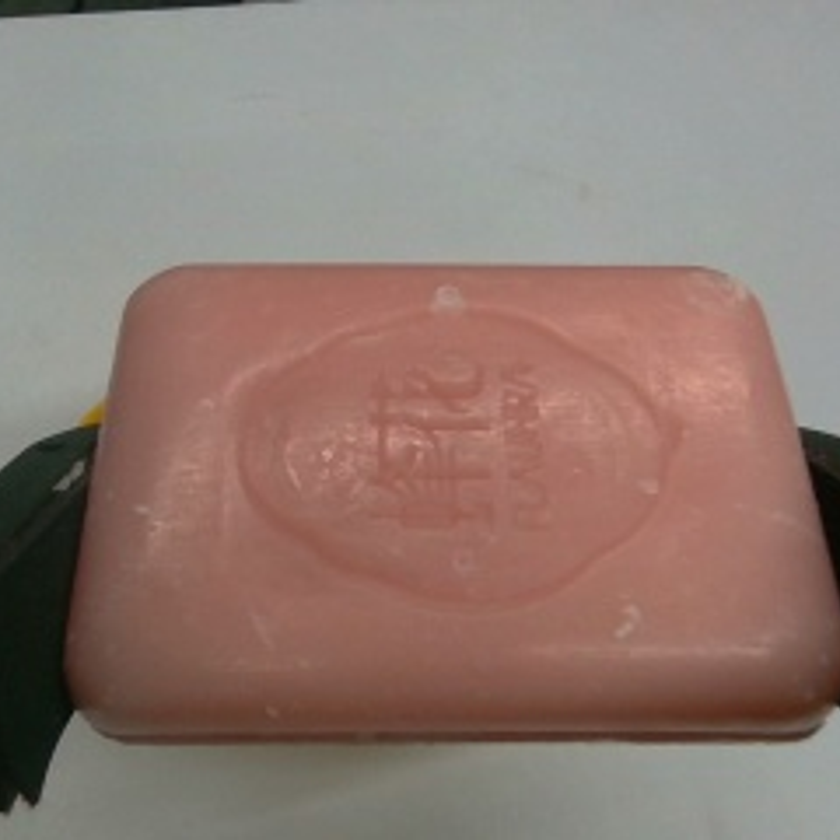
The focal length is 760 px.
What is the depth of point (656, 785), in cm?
19.4
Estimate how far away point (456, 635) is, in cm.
7.0
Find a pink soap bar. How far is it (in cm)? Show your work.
Position in the image: (456, 509)
Endpoints: (456, 267), (456, 736)
Apparent size = 736 - 267 = 469 px
True size ≈ 5.0 cm
Depth = focal length * true size / apparent size = 760 * 5.0 / 469 = 8.1 cm
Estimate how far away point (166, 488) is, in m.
0.077
